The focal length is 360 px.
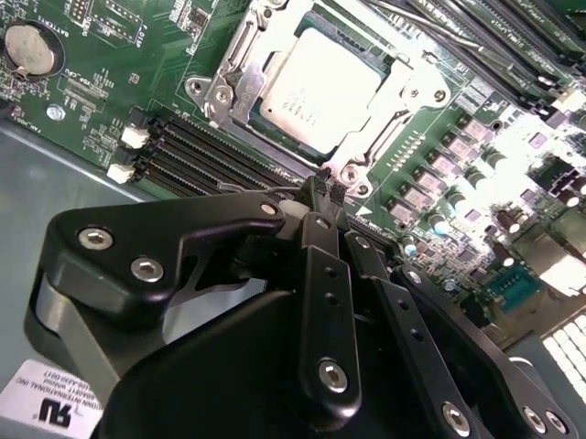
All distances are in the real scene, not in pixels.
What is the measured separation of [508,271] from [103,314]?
21.4 centimetres

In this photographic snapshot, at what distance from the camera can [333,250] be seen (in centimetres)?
11.1

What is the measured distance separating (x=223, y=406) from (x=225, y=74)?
0.135m

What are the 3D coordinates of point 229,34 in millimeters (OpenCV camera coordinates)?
(-26, -77, 152)

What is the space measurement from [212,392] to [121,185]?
0.151 metres

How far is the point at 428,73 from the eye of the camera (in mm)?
155

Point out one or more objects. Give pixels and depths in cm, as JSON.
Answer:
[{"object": "cpu cover", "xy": [403, 97], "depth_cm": 15.7}]

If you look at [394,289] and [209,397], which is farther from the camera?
[394,289]

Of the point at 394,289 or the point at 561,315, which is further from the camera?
the point at 561,315

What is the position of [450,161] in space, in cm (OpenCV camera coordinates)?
(7.5, -2.6, 17.0)

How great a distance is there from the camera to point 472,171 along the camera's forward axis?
180mm

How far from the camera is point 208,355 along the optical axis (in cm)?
6.7

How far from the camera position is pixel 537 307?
0.196 m

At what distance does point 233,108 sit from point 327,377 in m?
0.127

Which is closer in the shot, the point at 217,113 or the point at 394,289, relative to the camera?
the point at 394,289

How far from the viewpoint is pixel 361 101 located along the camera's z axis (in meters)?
0.157

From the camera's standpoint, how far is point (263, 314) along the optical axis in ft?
0.270

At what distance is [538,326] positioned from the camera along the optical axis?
19.0 cm
